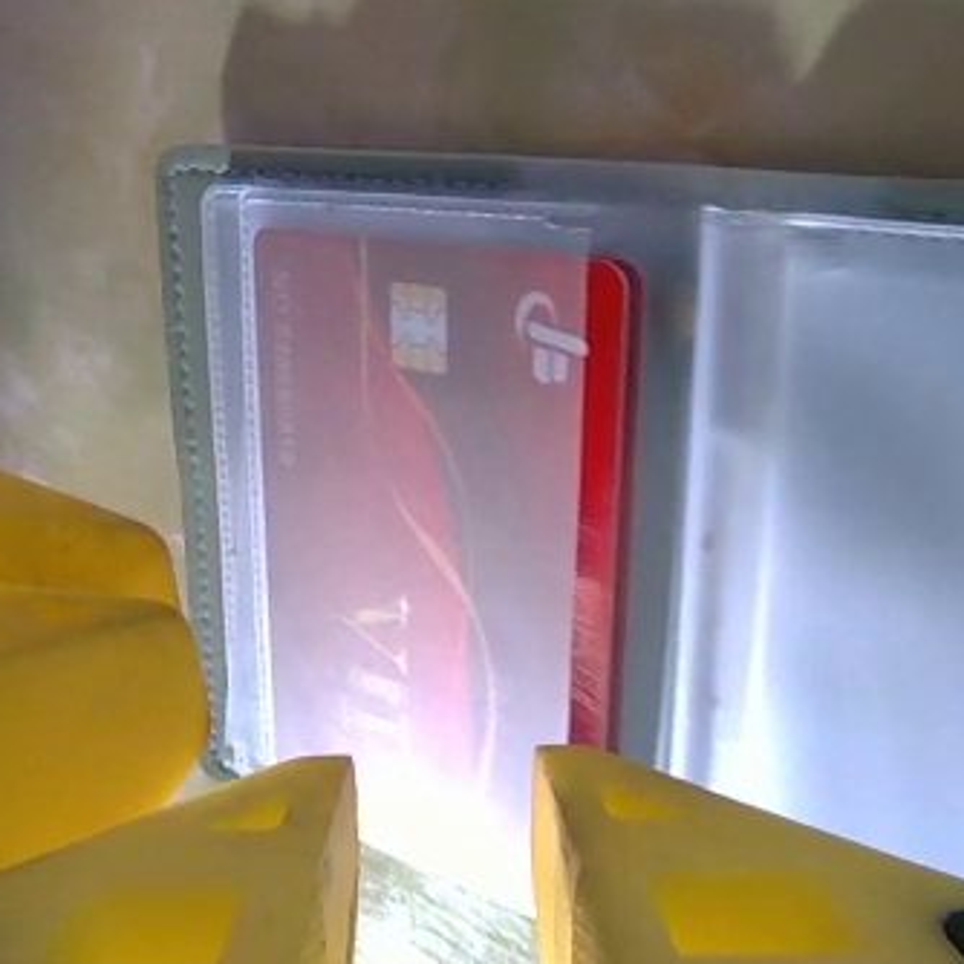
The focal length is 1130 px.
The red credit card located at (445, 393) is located 0.056 metres from the end effector's fingertips.
